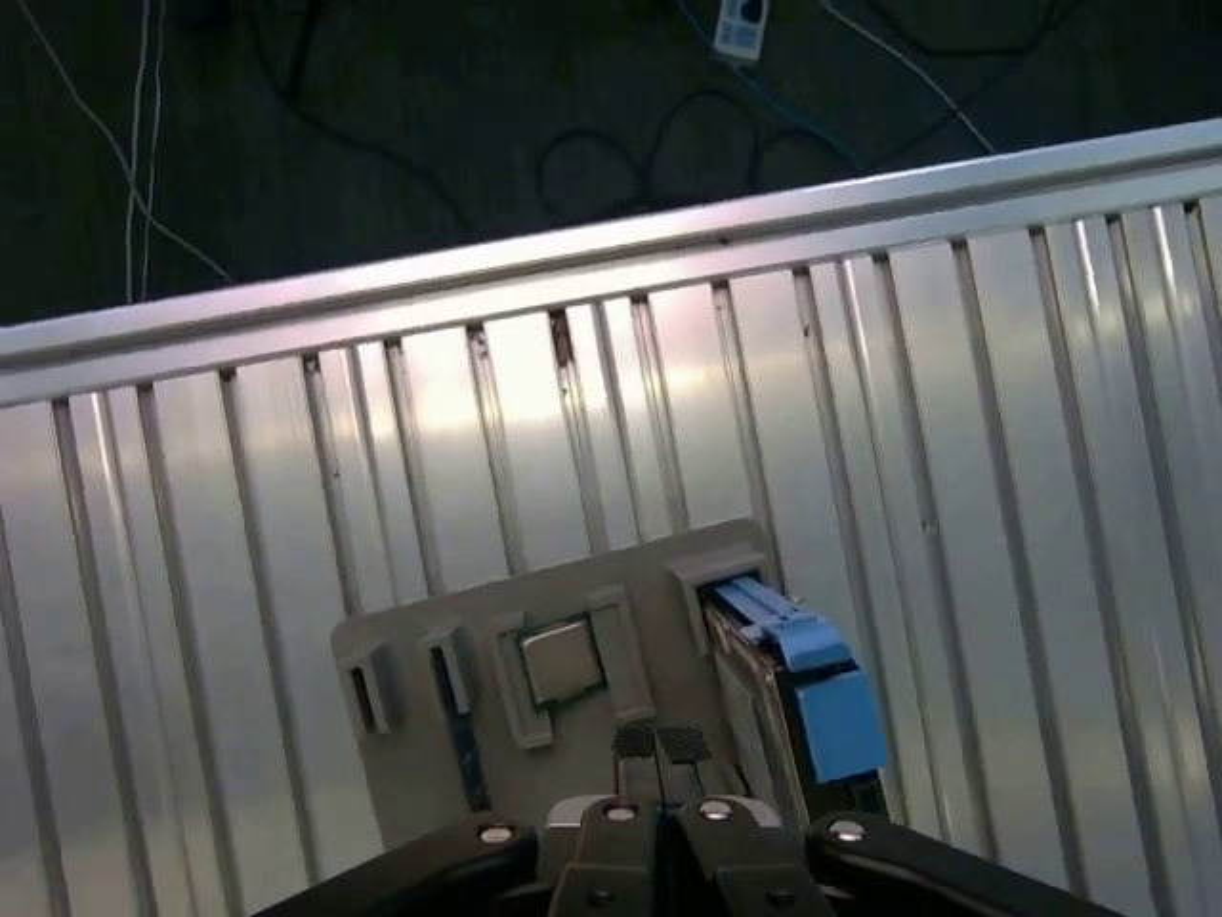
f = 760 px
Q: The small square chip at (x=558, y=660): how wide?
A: 3.2 centimetres.
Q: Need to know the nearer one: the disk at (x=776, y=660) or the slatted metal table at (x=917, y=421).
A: The disk.
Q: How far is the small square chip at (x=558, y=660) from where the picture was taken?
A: 34.1 centimetres.
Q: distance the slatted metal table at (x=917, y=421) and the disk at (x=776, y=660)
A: 20.4 centimetres.
